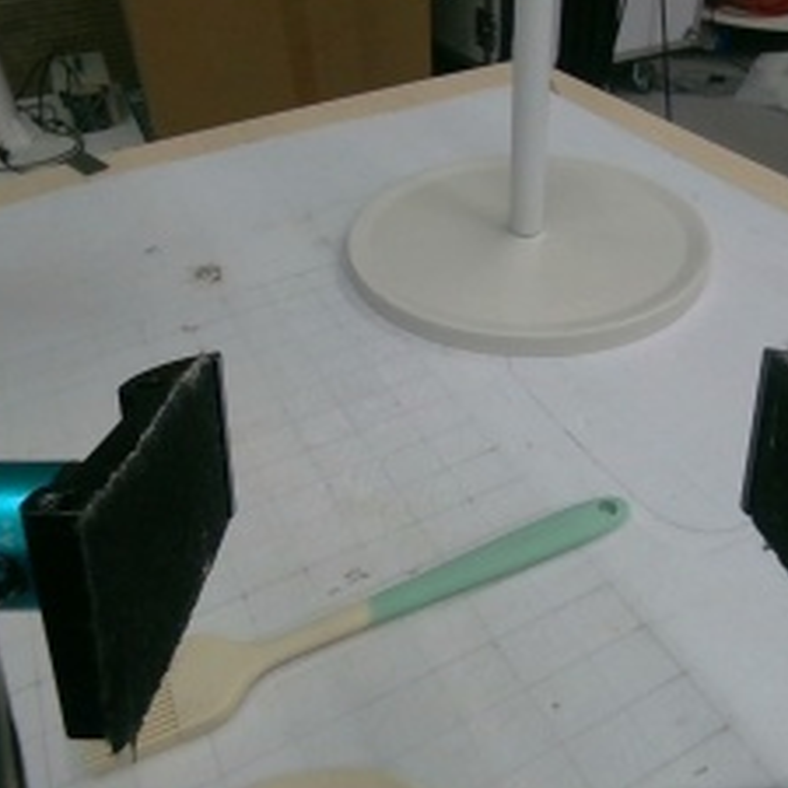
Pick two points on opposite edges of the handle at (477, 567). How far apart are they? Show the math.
Physical size ≈ 10.4 cm
Opposite edges: (372, 612), (624, 505)
Size in the image = sqrt((624 - 372)^2 + (612 - 505)^2) = 274 px
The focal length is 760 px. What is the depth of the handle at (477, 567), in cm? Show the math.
Depth = focal length * physical size / size in the image = 760 * 10.4 / 274 = 28.8 cm
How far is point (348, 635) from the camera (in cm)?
25.9
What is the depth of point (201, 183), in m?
0.547
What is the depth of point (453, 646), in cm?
25.6
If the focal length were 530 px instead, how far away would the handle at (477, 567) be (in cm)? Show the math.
Depth = focal length * physical size / size in the image = 530 * 10.4 / 274 = 20.1 cm
